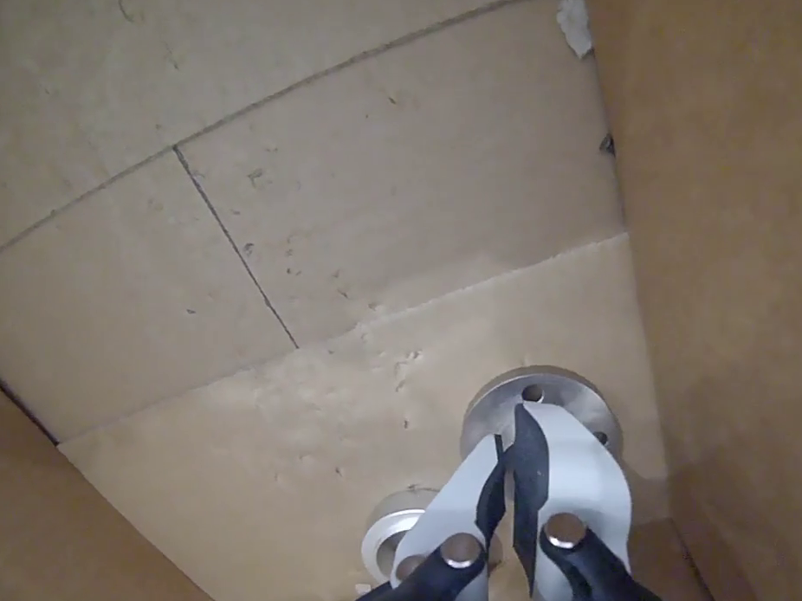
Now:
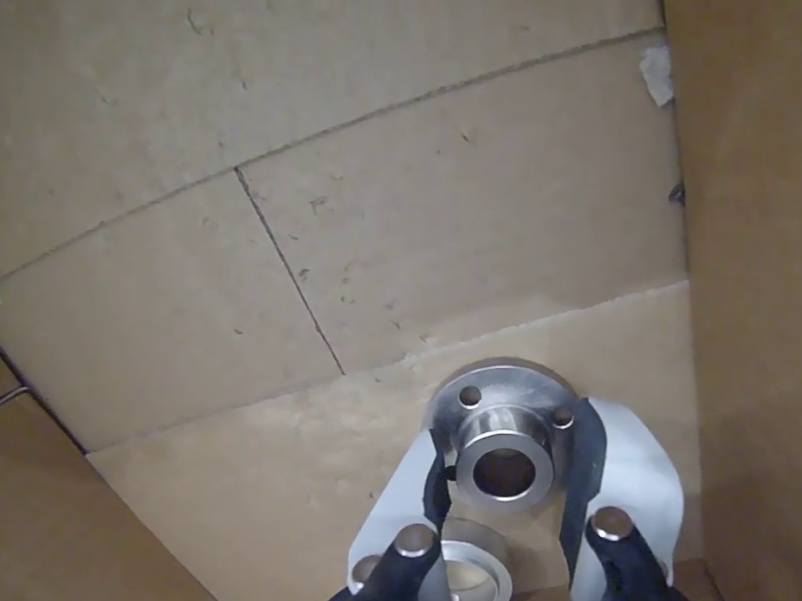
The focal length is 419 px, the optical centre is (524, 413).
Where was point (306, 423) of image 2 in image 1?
[266, 400]
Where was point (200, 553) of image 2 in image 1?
[177, 539]
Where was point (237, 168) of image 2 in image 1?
[176, 147]
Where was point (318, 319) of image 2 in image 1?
[266, 293]
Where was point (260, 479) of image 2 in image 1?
[227, 460]
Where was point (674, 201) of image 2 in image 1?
[604, 151]
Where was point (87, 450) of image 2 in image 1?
[58, 441]
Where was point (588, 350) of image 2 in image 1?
[536, 309]
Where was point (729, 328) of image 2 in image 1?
[662, 271]
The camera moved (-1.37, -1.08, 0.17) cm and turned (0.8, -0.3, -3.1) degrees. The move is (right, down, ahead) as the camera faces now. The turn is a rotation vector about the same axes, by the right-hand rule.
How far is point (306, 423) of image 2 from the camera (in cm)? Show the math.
Same point in image 1: (266, 400)
Lens distortion: small
Without the rotation = (266, 400) rotated by (-0.8, 0.3, 3.1) degrees = (270, 392)
Parallax in x = 270 - 306 = -36 px
Pixels from centre = 270 - 524 = -254 px
Depth = (focal length * move right - pixels from centre * move ahead) / parallax = (419 * (-1.37) - (-254) * 0.17) / (-36) = (-574.03 - (-43.18)) / (-36) = -530.85 / (-36) = 14.7 cm
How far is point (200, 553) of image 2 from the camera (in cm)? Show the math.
Same point in image 1: (177, 539)
Lens distortion: too large to triangulate
Estimated depth ~ 17.3 cm
